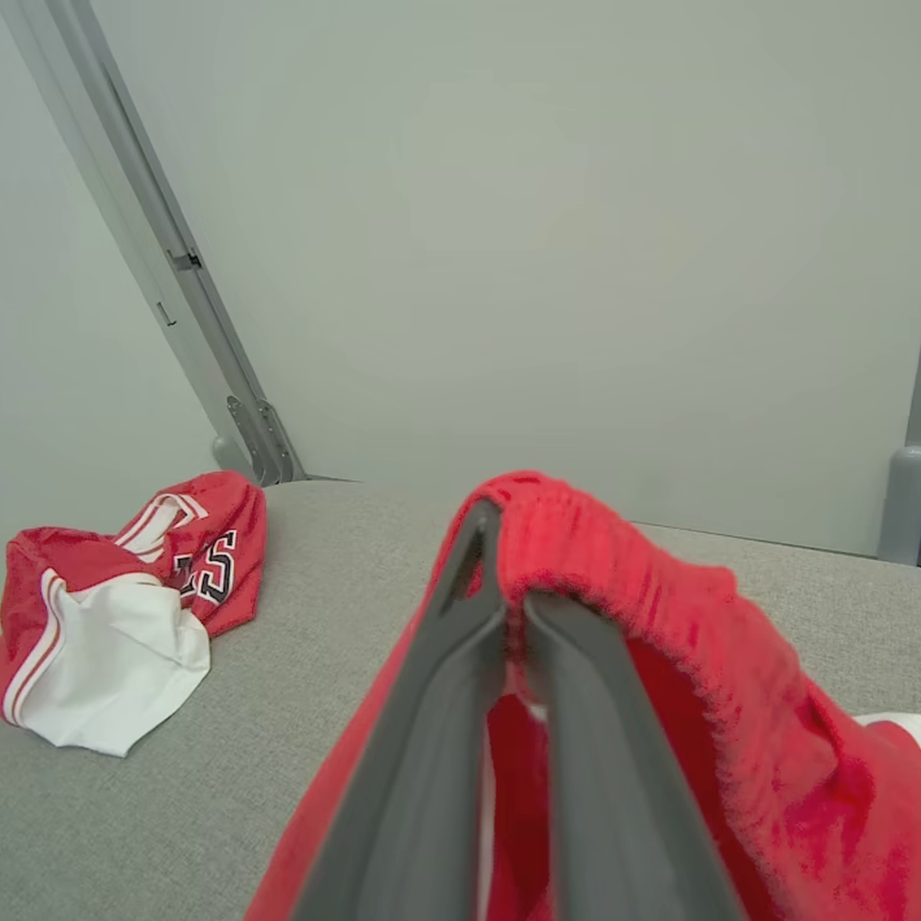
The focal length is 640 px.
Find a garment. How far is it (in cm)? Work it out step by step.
Location: (121, 602)
Endpoints: (7, 566), (221, 632)
Apparent size = sqrt((221 - 7)**2 + (632 - 566)**2) = 224 px
True size ~ 14.3 cm
Distance from the camera = focal length * true size / apparent size = 640 * 14.3 / 224 = 40.9 cm
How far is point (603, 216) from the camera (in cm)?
66.6
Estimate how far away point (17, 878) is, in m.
0.329
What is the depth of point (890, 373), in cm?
62.7
